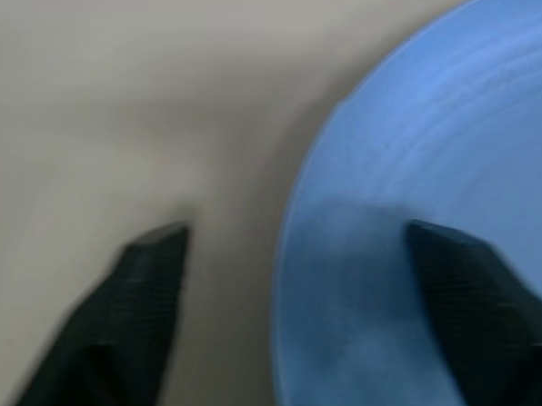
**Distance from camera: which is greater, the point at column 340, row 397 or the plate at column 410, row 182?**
plate at column 410, row 182

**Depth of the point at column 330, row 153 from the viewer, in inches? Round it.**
4

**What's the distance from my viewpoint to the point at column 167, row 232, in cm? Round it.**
9

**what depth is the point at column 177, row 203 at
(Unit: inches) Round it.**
4

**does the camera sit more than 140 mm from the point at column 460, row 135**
no

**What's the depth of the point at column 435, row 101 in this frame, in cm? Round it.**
11

